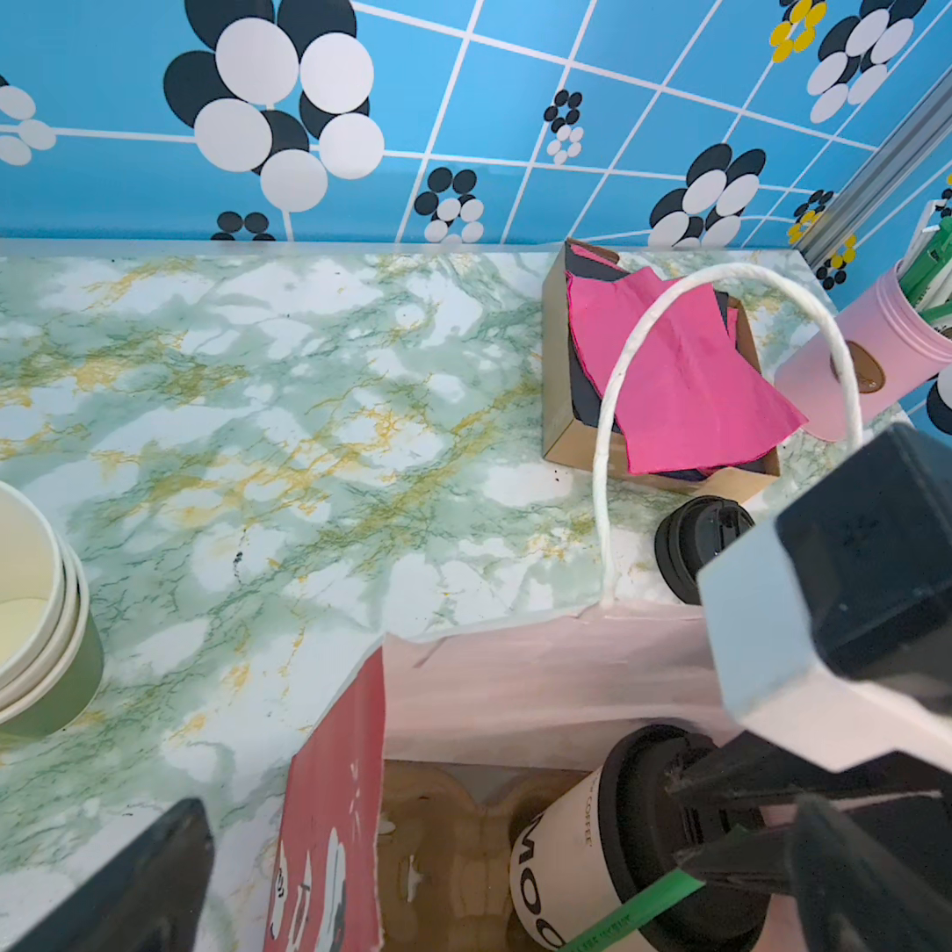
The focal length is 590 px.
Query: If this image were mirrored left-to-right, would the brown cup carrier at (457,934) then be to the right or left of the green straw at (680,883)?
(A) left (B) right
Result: B
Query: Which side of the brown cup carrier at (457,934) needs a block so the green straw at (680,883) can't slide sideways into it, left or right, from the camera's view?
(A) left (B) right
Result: B
